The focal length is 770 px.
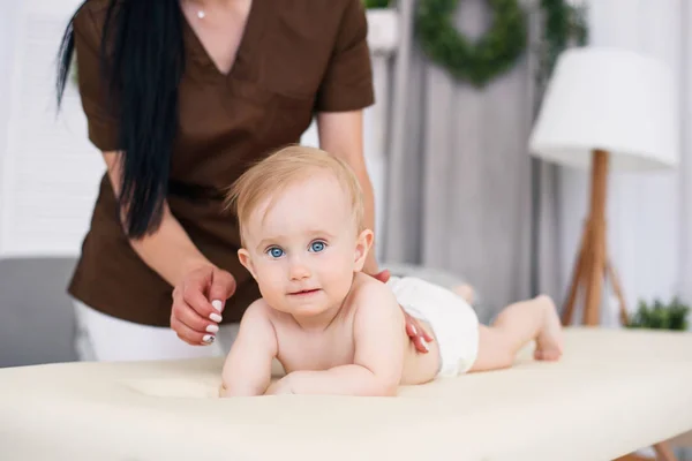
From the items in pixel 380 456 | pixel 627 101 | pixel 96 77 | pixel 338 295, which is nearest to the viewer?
pixel 380 456

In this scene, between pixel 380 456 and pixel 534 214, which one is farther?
pixel 534 214

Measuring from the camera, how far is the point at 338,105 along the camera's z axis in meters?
1.33

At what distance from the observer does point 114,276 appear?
134 cm

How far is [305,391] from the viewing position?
2.59 feet

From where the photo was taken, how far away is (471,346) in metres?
1.09

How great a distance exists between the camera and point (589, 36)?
126 inches

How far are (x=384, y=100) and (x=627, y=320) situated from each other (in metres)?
1.45

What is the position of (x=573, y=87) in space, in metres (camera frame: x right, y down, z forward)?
(0.77, -0.48, 2.59)

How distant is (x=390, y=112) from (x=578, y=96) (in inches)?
42.2

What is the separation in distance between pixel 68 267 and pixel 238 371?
89.3 inches

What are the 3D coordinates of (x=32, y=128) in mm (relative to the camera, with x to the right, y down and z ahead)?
(-1623, -529, 3996)

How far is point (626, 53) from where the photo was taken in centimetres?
254

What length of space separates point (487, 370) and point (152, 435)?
2.12ft

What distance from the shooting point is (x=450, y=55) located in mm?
3314

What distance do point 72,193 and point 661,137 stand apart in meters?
2.83

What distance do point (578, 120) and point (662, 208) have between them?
0.59 meters

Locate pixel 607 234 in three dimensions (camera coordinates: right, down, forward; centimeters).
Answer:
(99, 2, 292)

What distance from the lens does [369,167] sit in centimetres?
362

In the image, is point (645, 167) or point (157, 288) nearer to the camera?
point (157, 288)

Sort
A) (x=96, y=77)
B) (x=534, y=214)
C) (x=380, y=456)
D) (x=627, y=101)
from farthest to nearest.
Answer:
(x=534, y=214) → (x=627, y=101) → (x=96, y=77) → (x=380, y=456)

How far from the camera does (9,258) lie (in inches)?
117

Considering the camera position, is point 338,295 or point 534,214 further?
point 534,214
